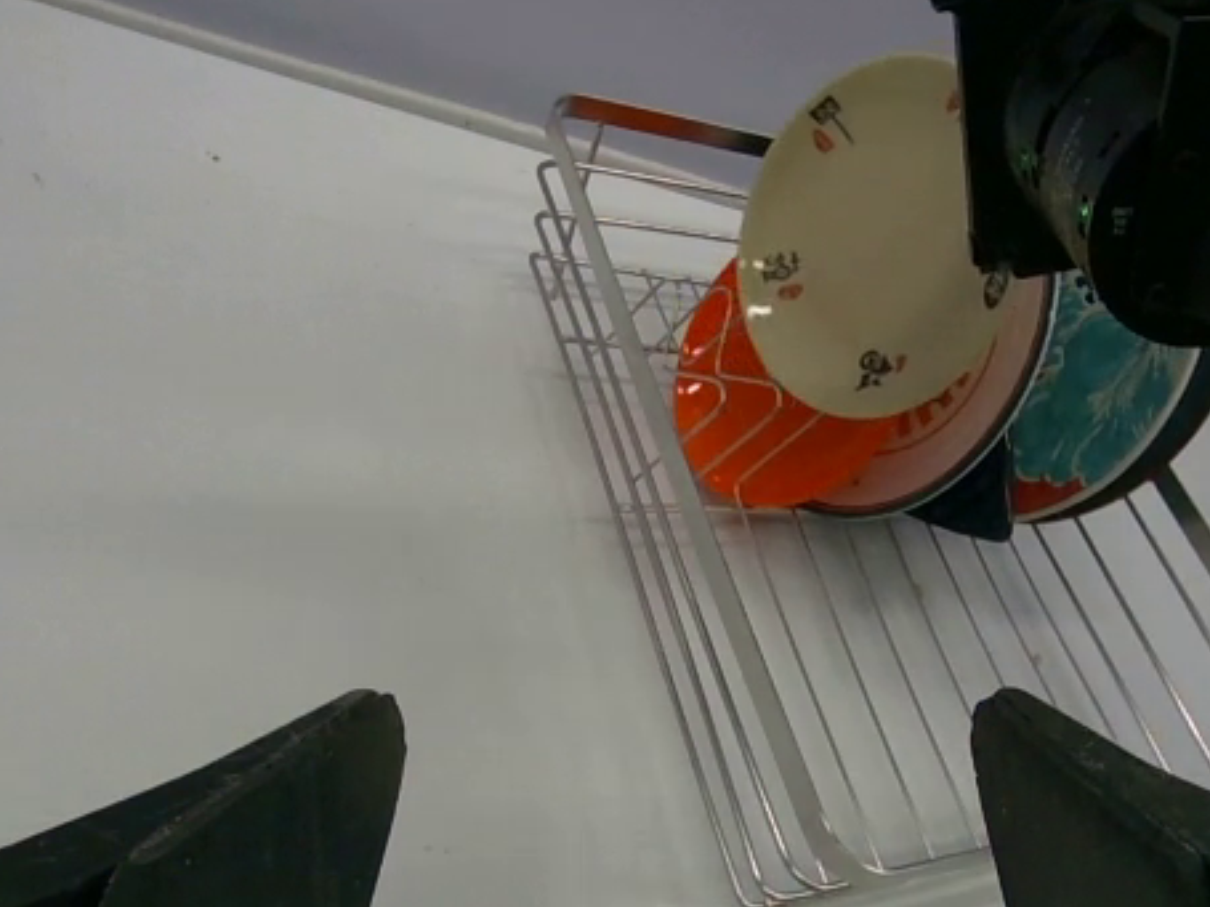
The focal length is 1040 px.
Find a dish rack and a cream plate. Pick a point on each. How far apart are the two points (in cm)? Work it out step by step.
Dish rack: at (831, 650), depth ≈ 53.1 cm
Cream plate: at (870, 309), depth ≈ 47.9 cm
Difference in the image plane ≈ 16.0 cm
Depth difference = 53.1 − 47.9 = 5.2 cm
Distance = √(difference in the image plane² + depth difference²) = √(16.0² + 5.2²) = 16.8 cm
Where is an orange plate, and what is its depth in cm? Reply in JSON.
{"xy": [759, 445], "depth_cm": 52.4}
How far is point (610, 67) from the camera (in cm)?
66.1
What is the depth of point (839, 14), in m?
0.656
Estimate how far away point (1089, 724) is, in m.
0.587
